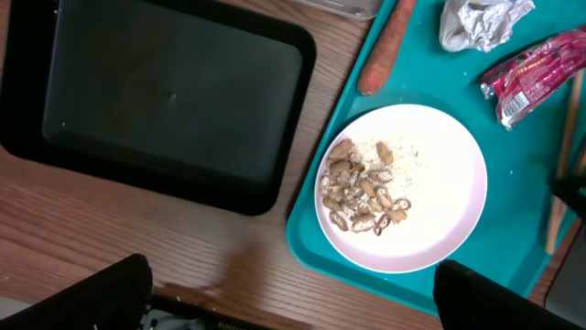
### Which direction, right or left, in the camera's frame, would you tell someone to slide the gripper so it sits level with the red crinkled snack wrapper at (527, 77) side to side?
right

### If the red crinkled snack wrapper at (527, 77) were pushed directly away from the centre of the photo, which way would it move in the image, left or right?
right

